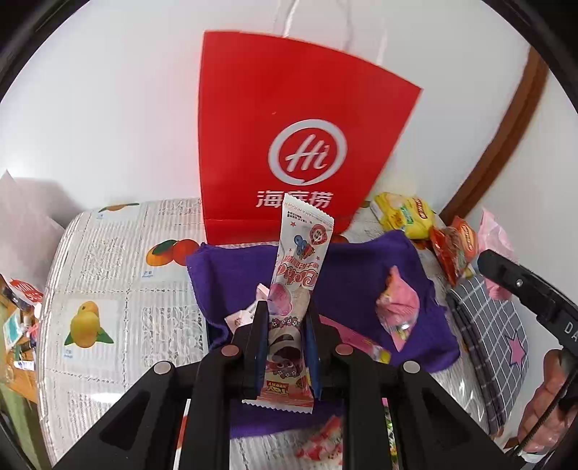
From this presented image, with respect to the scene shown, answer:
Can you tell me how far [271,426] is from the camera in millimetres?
157

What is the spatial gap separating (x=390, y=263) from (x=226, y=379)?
34.1 cm

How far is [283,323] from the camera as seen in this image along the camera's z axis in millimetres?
109

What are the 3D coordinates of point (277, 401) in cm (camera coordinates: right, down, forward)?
(-0.4, 8.0, 9.9)

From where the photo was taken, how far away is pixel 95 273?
23.3cm

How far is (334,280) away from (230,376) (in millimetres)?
254

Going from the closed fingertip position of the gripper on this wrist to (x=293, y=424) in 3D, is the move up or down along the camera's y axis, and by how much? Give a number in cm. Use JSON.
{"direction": "down", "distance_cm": 12.7}

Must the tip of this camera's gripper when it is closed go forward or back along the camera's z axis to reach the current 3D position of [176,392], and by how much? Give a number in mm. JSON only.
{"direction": "back", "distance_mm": 68}

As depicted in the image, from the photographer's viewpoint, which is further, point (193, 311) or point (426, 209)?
point (426, 209)

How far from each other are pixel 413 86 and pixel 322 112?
11.4 cm

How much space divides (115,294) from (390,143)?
15.64 inches

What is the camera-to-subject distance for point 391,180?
0.44m

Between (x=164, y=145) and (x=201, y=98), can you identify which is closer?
(x=201, y=98)

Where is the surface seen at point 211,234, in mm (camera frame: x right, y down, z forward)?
(-103, -23, 295)

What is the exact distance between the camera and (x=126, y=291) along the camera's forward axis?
9.22 inches

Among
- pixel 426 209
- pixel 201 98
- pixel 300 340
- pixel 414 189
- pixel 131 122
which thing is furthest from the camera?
pixel 414 189

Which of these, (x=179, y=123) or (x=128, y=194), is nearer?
(x=179, y=123)

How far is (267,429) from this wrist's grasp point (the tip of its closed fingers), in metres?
0.13

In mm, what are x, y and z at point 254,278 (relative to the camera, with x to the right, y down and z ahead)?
(-39, 35, 277)

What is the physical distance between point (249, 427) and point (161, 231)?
0.958 feet

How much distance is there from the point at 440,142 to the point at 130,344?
0.66 meters

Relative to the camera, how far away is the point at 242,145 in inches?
7.65

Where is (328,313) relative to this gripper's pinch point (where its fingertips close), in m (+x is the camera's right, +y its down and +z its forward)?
(0.056, 0.046, 0.147)

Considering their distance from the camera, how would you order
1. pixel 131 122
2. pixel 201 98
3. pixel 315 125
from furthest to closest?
pixel 131 122, pixel 315 125, pixel 201 98

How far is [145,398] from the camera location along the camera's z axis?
5.1 centimetres

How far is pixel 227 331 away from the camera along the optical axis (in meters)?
0.21

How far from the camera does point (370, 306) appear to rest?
0.972ft
